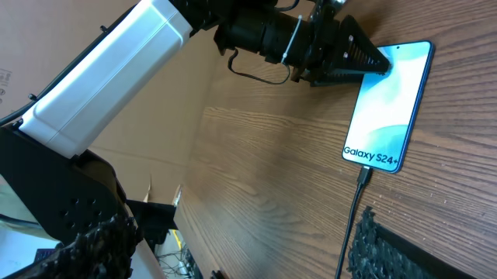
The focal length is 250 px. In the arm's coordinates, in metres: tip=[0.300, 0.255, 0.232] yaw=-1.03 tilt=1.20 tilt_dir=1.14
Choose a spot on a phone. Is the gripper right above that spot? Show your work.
Phone: pixel (390, 92)
Where the gripper would land: (475, 247)
Error right in the image ≈ -0.026 m
Error up in the image ≈ 0.178 m
Image right, in the arm's axes = (cos(yaw), sin(yaw)) = (cos(-1.03), sin(-1.03)) = (0.515, -0.857)
Image up, in the arm's axes = (-sin(yaw), cos(yaw)) = (0.857, 0.515)
Move = error right × image right + error up × image up = -0.026 × (0.515, -0.857) + 0.178 × (0.857, 0.515) = (0.139, 0.114) m
New position = tip + move = (0.300, 0.255) + (0.139, 0.114) = (0.439, 0.369) m
Distance to move = √(0.139² + 0.114²) = 0.180 m
Lined up (within 0.02 m)? 0.180 ≥ 0.02, so no
